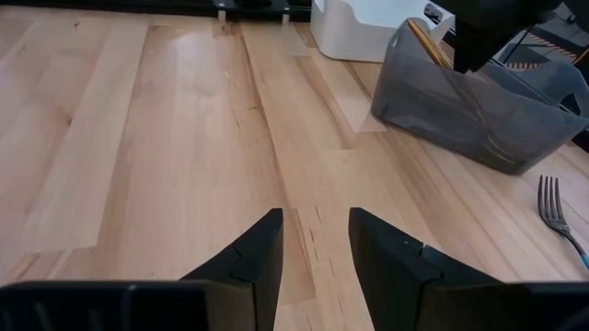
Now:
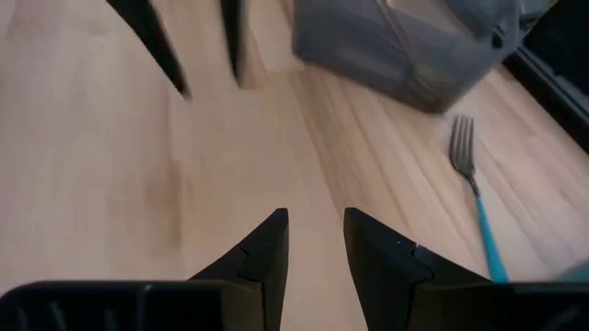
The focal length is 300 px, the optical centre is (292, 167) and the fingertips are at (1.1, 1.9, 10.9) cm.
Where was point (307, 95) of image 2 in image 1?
[393, 151]
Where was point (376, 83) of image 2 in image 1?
[456, 144]
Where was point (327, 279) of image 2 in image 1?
out of view
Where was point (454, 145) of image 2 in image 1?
[541, 203]
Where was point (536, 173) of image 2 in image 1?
out of view
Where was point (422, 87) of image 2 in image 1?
[501, 151]
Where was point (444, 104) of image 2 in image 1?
[525, 166]
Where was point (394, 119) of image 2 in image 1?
[477, 177]
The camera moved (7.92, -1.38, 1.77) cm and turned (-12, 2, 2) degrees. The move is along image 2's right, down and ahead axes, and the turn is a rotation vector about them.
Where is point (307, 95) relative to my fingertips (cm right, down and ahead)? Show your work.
Same point in image 1: (393, 151)
Lens distortion: small
Corrected for the turn = (393, 151) rotated by (12, -2, -2) degrees = (383, 83)
Disparity in x = 383 - 307 = 76 px
Pixels from centre = 383 - 292 = 91 px
Depth = (focal length × move right - pixels from centre × move ahead) / disparity = (300 × 7.92 - 91 × 1.77) / 76 = (2376 - 161.07) / 76 = 2214.93 / 76 = 29.1 cm
Right of the camera = (x - centre x) × depth / focal length = (307 - 292) × 29.1 / 300 = 1.5 cm
Down from the camera = (y - centre y) × depth / focal length = (95 - 167) × 29.1 / 300 = -7.0 cm
Offset = (right, down, depth) - fingertips = (1.5, -7.0, 29.1) - (1.1, 1.9, 10.9) = (0.4, -8.9, 18.2) cm
Would closing now pinch that exact spot? no
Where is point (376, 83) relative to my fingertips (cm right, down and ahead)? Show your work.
Same point in image 1: (456, 144)
Lens distortion: small
Corrected for the turn = (456, 144) rotated by (12, -2, -2) degrees = (447, 74)
Disparity in x = 447 - 376 = 71 px
Pixels from centre = 447 - 292 = 155 px
Depth = (focal length × move right - pixels from centre × move ahead) / disparity = (300 × 7.92 - 155 × 1.77) / 71 = (2376 - 274.35) / 71 = 2101.65 / 71 = 29.6 cm
Right of the camera = (x - centre x) × depth / focal length = (376 - 292) × 29.6 / 300 = 8.3 cm
Down from the camera = (y - centre y) × depth / focal length = (83 - 167) × 29.6 / 300 = -8.3 cm
Offset = (right, down, depth) - fingertips = (8.3, -8.3, 29.6) - (1.1, 1.9, 10.9) = (7.2, -10.2, 18.7) cm
Would closing now pinch that exact spot? no
